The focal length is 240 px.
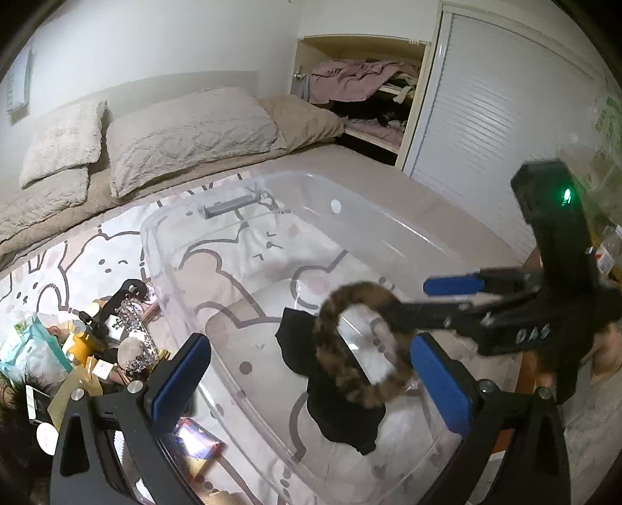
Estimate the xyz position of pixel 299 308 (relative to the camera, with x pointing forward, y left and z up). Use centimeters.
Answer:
(40.7, 2.1, -9.8)

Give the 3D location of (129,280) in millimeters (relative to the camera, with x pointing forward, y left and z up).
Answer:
(364, 350, -49)

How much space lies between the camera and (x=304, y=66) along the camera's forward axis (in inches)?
43.73

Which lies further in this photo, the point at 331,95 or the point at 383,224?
the point at 331,95

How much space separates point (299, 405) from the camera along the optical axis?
0.278m

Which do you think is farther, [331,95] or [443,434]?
[331,95]

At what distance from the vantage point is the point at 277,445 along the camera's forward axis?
229mm

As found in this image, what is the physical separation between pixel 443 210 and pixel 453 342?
21.42 inches

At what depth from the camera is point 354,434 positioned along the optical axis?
0.754 ft

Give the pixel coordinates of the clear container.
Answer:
(272,182)

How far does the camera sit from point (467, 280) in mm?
181

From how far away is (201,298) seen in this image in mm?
396

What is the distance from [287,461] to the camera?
212 mm

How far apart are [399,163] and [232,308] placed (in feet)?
2.880

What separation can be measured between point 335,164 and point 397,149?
0.974 feet

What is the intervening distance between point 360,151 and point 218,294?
39.08 inches

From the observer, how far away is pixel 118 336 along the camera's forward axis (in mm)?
285

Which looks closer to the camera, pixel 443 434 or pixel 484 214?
pixel 443 434
